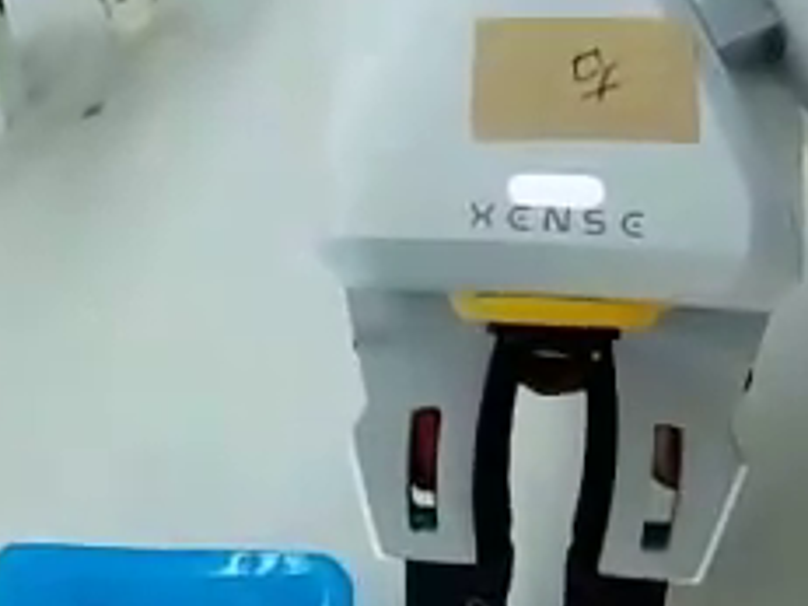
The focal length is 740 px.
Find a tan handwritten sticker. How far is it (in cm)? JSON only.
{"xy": [554, 78], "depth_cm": 7.8}
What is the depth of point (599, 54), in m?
0.078
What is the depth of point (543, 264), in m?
0.081
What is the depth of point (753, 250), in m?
0.081
